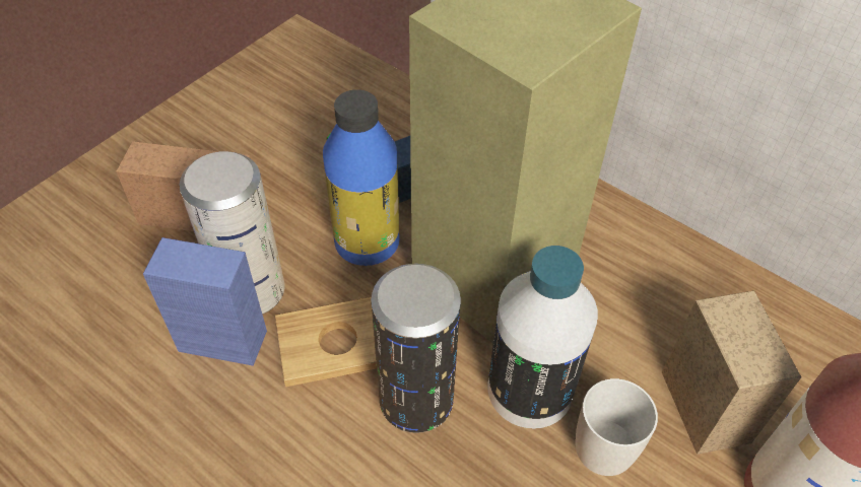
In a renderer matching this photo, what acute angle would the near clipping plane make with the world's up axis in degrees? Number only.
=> 52
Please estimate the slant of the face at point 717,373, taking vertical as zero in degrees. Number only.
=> 0
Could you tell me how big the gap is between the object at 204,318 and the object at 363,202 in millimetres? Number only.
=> 88
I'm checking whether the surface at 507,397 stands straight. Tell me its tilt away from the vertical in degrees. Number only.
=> 0
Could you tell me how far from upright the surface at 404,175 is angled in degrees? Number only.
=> 0
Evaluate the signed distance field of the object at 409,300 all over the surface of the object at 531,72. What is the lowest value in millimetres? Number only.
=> 48
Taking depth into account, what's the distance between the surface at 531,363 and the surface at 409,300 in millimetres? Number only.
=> 90
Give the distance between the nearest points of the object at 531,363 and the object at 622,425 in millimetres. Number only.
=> 11
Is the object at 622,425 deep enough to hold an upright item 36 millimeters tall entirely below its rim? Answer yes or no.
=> Yes
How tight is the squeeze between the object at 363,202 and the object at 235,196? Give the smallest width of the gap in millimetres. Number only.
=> 50
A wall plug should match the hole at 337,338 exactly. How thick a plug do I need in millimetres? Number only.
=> 29
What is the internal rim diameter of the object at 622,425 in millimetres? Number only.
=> 45
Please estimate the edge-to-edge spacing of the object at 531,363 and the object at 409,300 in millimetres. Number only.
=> 26
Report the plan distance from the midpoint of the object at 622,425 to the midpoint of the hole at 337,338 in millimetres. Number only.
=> 207
